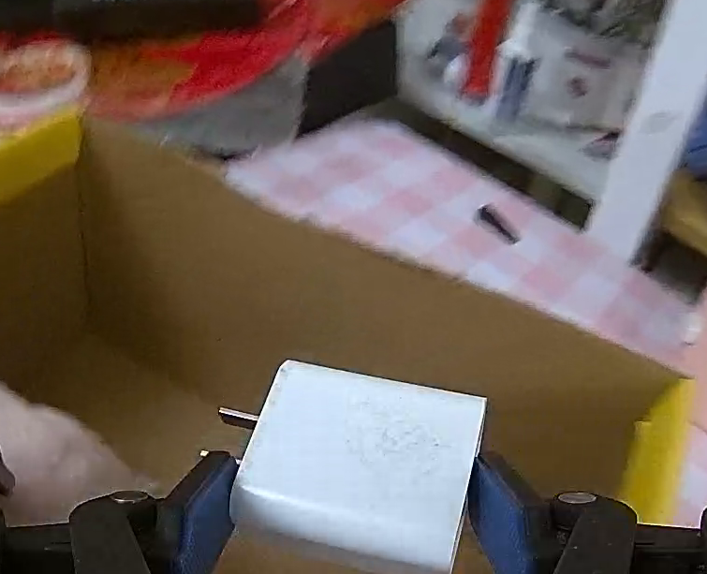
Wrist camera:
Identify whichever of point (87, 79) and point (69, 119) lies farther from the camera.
point (87, 79)
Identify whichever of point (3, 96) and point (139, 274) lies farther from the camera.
point (3, 96)
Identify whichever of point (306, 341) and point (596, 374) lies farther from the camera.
point (306, 341)
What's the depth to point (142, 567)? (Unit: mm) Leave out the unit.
75
